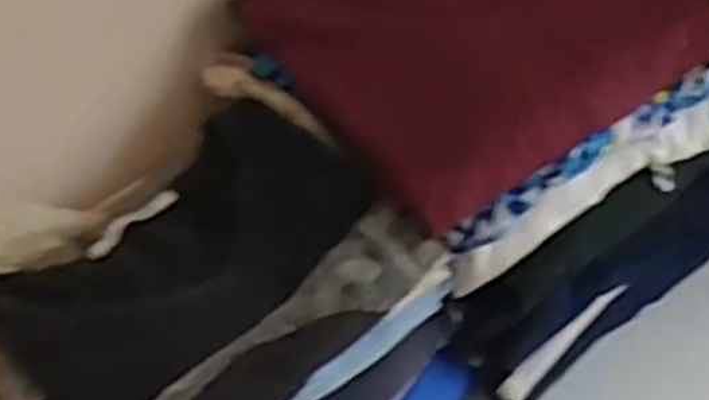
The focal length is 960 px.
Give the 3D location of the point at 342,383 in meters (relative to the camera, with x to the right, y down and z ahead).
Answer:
(-0.007, 0.112, 0.598)

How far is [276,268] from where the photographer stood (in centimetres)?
57.7

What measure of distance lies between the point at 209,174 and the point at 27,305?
0.128 meters

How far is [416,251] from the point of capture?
585 millimetres

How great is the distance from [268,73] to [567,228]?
0.222 meters

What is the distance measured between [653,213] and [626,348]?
0.453 ft

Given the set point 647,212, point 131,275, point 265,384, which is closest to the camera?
point 265,384

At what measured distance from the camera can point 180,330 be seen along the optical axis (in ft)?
1.849

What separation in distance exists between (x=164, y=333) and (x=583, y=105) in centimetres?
28.7

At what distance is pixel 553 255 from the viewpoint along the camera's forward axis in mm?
632

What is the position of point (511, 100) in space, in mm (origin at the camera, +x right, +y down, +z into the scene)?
(98, -62, 590)

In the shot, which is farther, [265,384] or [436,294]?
[436,294]

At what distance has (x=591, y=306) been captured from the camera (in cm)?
69.2

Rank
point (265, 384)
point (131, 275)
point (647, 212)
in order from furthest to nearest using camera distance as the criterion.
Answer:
point (647, 212)
point (131, 275)
point (265, 384)

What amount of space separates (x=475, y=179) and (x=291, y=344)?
0.476 ft

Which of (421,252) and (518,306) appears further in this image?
(518,306)

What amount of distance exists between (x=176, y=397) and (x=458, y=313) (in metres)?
0.210

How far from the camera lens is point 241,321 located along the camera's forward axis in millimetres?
561

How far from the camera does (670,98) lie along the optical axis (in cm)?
62.2

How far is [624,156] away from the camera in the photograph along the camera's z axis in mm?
615

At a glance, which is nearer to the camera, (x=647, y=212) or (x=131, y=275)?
(x=131, y=275)

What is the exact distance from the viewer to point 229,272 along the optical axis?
0.580 metres

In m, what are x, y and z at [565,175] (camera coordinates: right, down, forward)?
(0.133, -0.015, 0.598)
